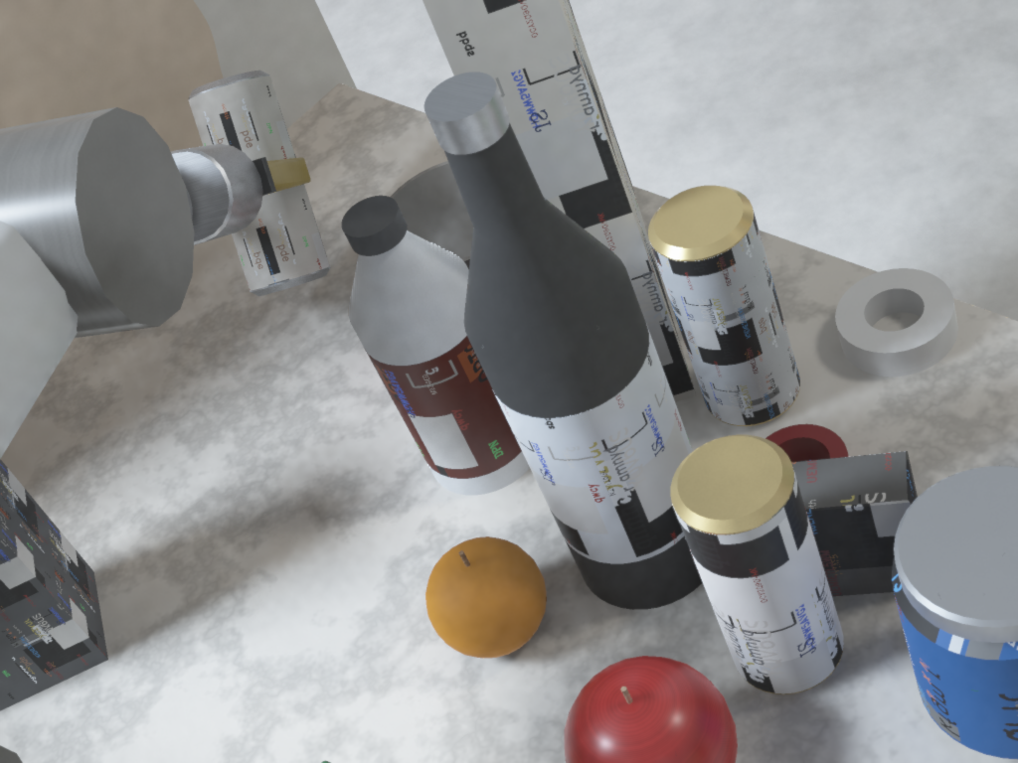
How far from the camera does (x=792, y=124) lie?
199.4 centimetres

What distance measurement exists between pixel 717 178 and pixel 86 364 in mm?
1049

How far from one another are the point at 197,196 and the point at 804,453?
347 mm

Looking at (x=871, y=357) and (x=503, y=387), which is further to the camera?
(x=871, y=357)

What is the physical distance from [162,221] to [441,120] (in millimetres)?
192

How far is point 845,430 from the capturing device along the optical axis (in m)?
0.858

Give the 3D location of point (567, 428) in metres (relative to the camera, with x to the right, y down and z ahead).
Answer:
(0.026, 0.021, 0.722)

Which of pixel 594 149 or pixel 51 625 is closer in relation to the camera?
pixel 594 149

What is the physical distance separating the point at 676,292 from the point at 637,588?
0.149 metres

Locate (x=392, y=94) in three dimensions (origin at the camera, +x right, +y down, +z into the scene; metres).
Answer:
(-0.166, -0.407, 2.312)

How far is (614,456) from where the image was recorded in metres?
0.738

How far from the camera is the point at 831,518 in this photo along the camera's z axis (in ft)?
2.443

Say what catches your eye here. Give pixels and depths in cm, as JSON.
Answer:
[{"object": "bottle", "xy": [568, 360], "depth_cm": 69.2}]

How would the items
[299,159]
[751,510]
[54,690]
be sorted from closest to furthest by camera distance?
[751,510] < [54,690] < [299,159]

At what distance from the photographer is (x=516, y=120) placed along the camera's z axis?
2.505ft

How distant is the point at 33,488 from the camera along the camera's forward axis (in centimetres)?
103.1

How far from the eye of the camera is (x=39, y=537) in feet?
2.924

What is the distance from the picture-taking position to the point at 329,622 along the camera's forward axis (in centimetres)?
88.0
